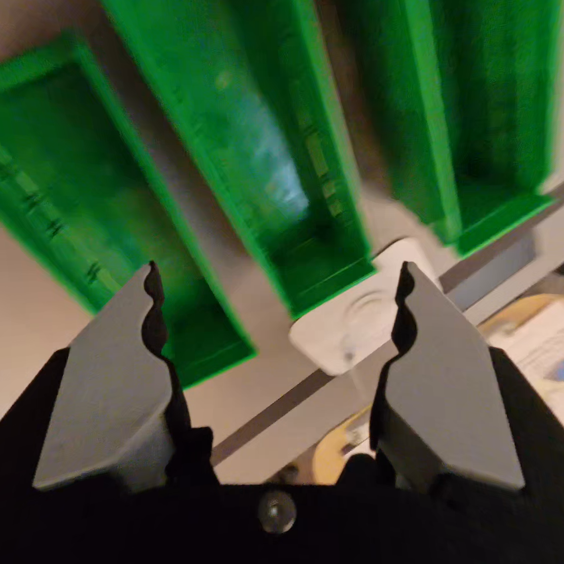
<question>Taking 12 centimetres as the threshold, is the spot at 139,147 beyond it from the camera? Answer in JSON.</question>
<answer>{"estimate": true}</answer>
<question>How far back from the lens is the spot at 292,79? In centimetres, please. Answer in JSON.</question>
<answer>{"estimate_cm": 26.4}</answer>
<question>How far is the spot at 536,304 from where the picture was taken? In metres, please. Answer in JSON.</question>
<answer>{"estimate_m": 0.337}</answer>
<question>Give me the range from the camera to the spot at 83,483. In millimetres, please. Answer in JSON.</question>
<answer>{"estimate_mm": 55}</answer>
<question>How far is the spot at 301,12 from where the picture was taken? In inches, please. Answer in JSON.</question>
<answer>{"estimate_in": 8.0}</answer>
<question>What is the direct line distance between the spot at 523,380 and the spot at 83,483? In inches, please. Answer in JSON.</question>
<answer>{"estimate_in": 3.8}</answer>
